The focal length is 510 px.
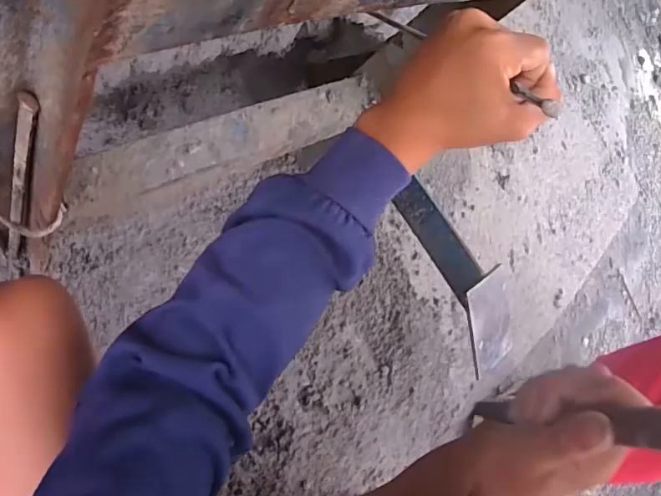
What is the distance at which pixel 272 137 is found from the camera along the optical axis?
0.52 meters

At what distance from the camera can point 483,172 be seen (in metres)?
1.09

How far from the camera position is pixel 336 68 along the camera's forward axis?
72.4 centimetres

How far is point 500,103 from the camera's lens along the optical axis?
10.76 inches

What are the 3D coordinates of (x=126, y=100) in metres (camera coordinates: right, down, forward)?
(-0.298, -0.213, 0.686)

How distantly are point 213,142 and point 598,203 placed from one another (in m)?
1.31

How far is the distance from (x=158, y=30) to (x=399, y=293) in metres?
0.73

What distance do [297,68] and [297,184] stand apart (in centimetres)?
46.8

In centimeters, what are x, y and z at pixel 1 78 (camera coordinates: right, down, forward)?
(-18.5, -9.2, 23.4)

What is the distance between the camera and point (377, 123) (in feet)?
1.02

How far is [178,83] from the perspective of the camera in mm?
742

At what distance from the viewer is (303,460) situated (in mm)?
679

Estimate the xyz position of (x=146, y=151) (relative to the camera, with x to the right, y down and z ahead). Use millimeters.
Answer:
(-166, -85, 437)

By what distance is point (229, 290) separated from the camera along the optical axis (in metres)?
0.29

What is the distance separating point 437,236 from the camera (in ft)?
2.60
